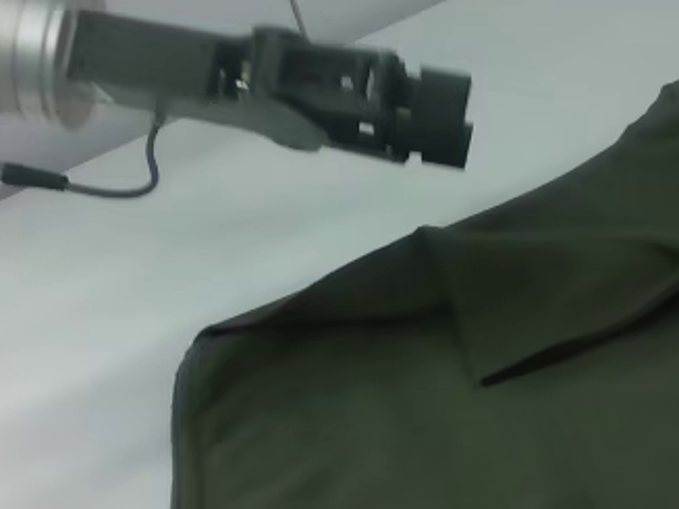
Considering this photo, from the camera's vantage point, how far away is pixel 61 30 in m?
0.421

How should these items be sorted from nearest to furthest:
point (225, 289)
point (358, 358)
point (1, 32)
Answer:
point (1, 32) < point (358, 358) < point (225, 289)

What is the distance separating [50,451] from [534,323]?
0.655 feet

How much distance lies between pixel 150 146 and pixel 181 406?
0.343m

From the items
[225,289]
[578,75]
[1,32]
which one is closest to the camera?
[1,32]

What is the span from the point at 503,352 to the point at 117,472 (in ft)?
0.498

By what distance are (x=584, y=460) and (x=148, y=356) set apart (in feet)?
0.759

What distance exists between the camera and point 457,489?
15.50 inches

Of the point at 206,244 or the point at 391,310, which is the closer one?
the point at 391,310

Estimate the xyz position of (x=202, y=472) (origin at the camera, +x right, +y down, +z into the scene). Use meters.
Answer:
(-0.048, 0.077, 0.447)

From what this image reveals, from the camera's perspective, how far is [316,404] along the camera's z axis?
466 millimetres

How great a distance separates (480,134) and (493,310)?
0.196 metres

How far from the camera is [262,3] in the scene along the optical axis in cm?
86.8

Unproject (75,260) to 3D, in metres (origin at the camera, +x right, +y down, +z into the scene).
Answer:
(-0.142, 0.003, 0.683)

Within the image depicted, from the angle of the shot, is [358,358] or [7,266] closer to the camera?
[358,358]

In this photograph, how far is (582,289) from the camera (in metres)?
0.467

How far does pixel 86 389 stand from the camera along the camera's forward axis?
1.787ft

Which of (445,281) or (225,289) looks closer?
(445,281)

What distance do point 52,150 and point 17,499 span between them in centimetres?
40.7

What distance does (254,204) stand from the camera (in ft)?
2.193

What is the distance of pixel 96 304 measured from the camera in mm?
620

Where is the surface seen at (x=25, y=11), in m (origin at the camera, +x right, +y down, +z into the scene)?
(-0.104, -0.081, 0.422)

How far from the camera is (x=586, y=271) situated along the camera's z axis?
0.473 meters
